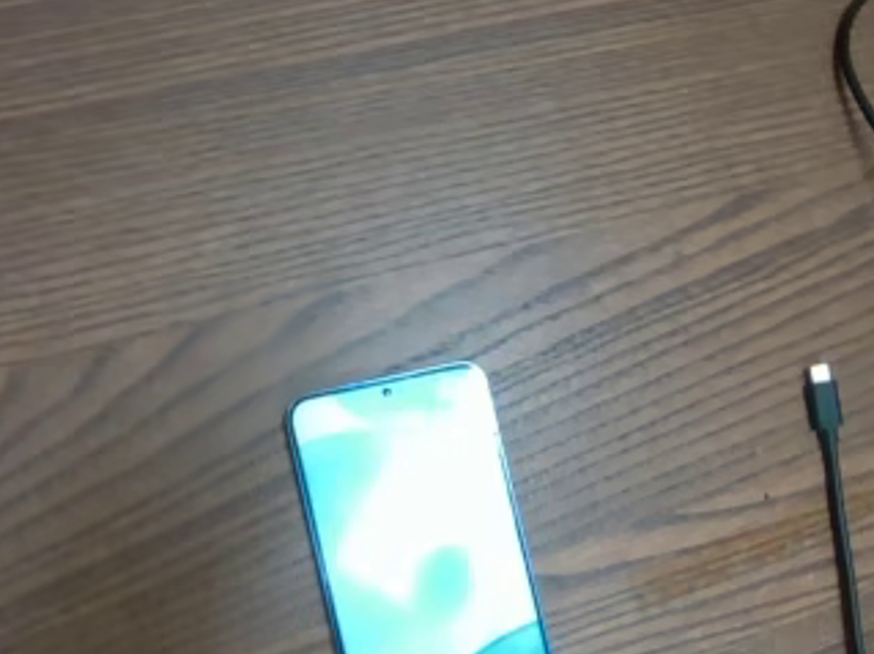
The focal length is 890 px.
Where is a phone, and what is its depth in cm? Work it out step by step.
Pixel: (393, 436)
Endpoints: (330, 613), (530, 567)
Span in pixels = sqrt((530 - 330)^2 + (613 - 567)^2) = 205 px
True span: about 7.5 cm
Depth = focal length * true span / span in pixels = 890 * 7.5 / 205 = 32.6 cm
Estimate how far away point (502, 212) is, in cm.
35.8
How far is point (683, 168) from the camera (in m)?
0.377
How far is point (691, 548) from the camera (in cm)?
36.0
